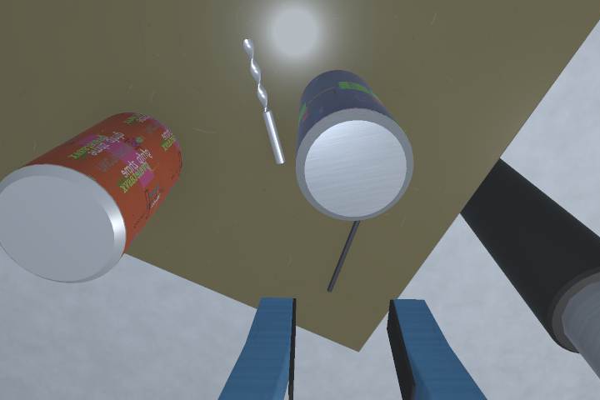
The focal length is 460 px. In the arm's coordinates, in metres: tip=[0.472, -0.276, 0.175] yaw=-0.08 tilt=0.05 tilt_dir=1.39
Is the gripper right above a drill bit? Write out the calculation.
Drill bit: at (264, 102)
Spot straight below the gripper: (327, 186)
Error right in the picture: about -0.038 m
Error up in the picture: about 0.012 m
Picture right, in the arm's axes = (cos(yaw), sin(yaw)) = (cos(-0.08), sin(-0.08)) = (0.997, -0.080)
Picture up, in the arm's axes = (-sin(yaw), cos(yaw)) = (0.080, 0.997)
Move = error right * picture right + error up * picture up = -0.038 * (0.997, -0.080) + 0.012 * (0.080, 0.997) = (-0.037, 0.015) m
New position = tip + move = (0.472, -0.276) + (-0.037, 0.015) = (0.435, -0.261) m
Distance to move = sqrt((-0.037)^2 + 0.015^2) = 0.040 m
Lined up (within 0.02 m)? 0.040 >= 0.02, so no
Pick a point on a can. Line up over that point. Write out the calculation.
Can: at (349, 149)
Spot straight below the gripper: (327, 186)
Error right in the picture: about 0.010 m
Error up in the picture: about 0.018 m
Picture right, in the arm's axes = (cos(yaw), sin(yaw)) = (cos(-0.08), sin(-0.08)) = (0.997, -0.080)
Picture up, in the arm's axes = (-sin(yaw), cos(yaw)) = (0.080, 0.997)
Move = error right * picture right + error up * picture up = 0.010 * (0.997, -0.080) + 0.018 * (0.080, 0.997) = (0.011, 0.017) m
New position = tip + move = (0.472, -0.276) + (0.011, 0.017) = (0.483, -0.259) m
Distance to move = sqrt(0.011^2 + 0.017^2) = 0.02025 m
Lined up to begin with (within 0.02 m)? 0.02025 >= 0.02, so no
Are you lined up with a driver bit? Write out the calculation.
Driver bit: at (343, 255)
Spot straight below the gripper: (327, 186)
Error right in the picture: about 0.022 m
Error up in the picture: about -0.111 m
Picture right, in the arm's axes = (cos(yaw), sin(yaw)) = (cos(-0.08), sin(-0.08)) = (0.997, -0.080)
Picture up, in the arm's axes = (-sin(yaw), cos(yaw)) = (0.080, 0.997)
Move = error right * picture right + error up * picture up = 0.022 * (0.997, -0.080) + (-0.111) * (0.080, 0.997) = (0.013, -0.112) m
New position = tip + move = (0.472, -0.276) + (0.013, -0.112) = (0.485, -0.388) m
Distance to move = sqrt(0.013^2 + (-0.112)^2) = 0.113 m
Lined up (within 0.02 m)? 0.113 >= 0.02, so no
